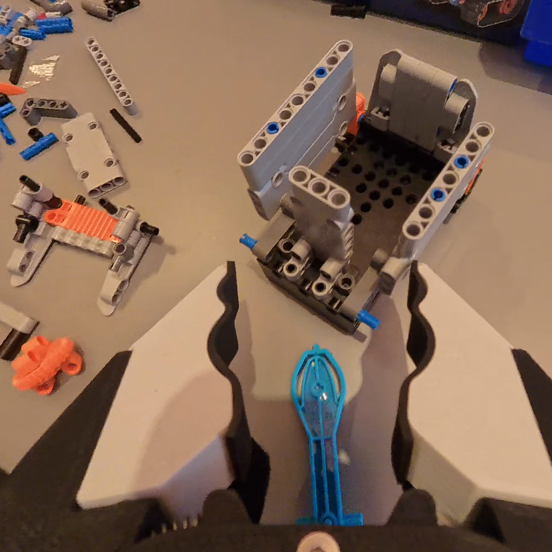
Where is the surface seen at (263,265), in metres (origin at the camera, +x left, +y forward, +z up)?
(0.004, 0.184, 0.004)

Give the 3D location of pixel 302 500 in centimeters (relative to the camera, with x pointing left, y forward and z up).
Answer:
(-1.3, 16.2, -10.2)

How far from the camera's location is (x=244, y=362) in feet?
0.627

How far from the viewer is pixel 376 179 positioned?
188 millimetres

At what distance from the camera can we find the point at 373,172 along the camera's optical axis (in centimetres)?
19.0

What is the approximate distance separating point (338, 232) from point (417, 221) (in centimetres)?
2.8

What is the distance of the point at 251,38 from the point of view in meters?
0.273

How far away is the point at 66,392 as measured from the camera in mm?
204

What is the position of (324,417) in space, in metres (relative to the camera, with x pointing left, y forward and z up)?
(-0.024, 0.165, -0.065)

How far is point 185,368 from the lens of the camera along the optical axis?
0.086m

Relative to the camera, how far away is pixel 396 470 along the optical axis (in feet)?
0.444

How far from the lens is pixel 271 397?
18.2cm

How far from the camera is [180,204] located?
0.766ft
